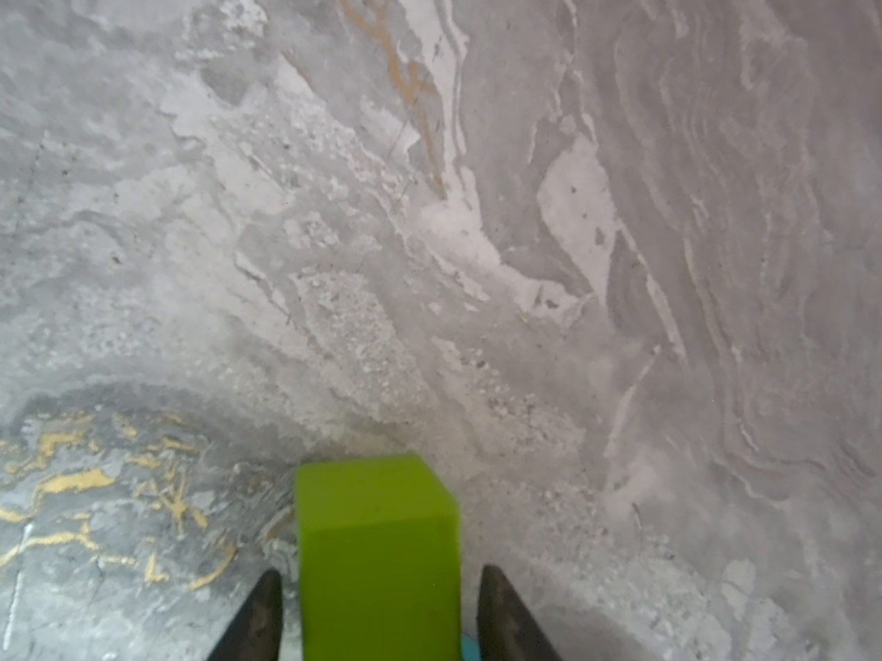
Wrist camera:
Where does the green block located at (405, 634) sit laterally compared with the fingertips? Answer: Right by 0.003 m
